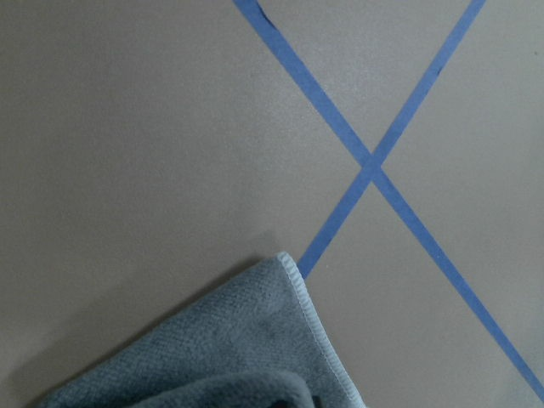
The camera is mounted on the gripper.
Query: Is the surface at (463,290) further away from the camera than the surface at (138,335)? Answer in JSON.
Result: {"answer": true}
Query: Estimate depth: the surface at (499,152). [millimeters] Answer in JSON.
Result: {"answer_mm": 286}
Query: Depth to the surface at (228,245), please. [millimeters] Answer in JSON.
Result: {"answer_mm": 179}
